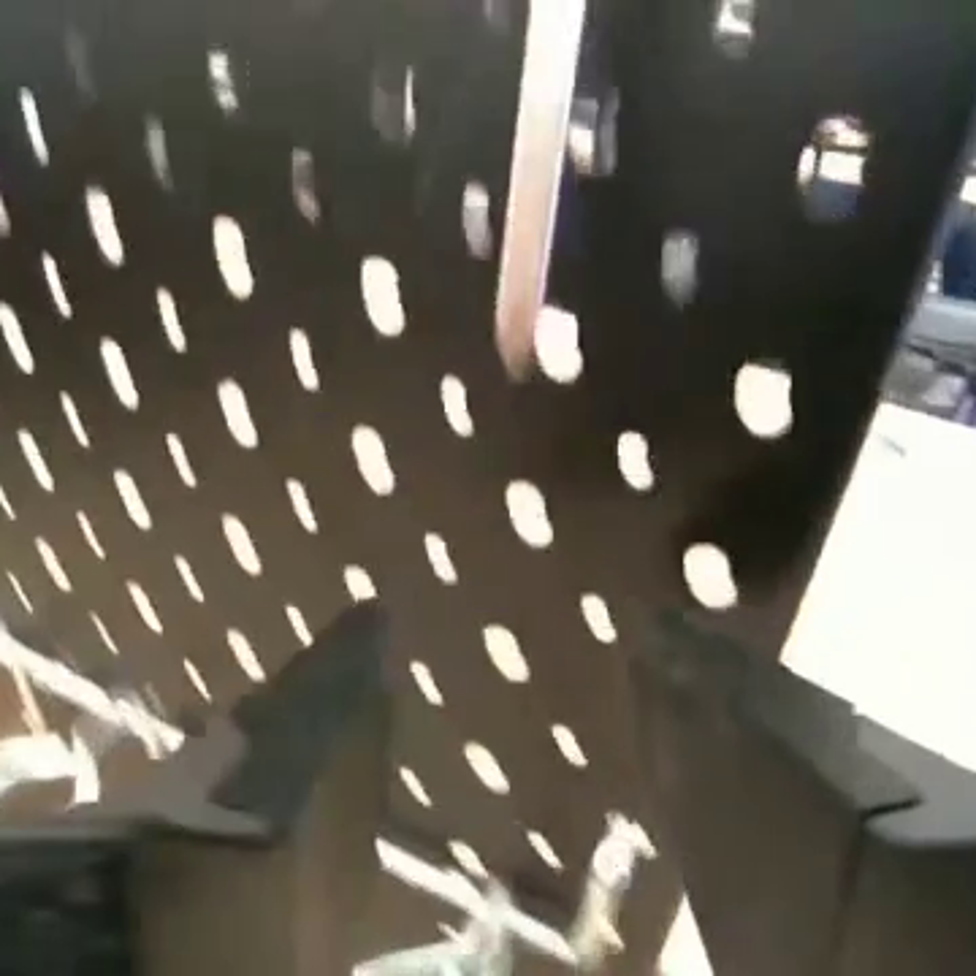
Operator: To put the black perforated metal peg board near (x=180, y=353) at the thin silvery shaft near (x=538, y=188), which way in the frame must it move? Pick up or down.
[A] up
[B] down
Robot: [A] up
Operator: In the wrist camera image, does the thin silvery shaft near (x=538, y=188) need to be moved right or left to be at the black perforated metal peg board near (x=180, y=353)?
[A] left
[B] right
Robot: [A] left
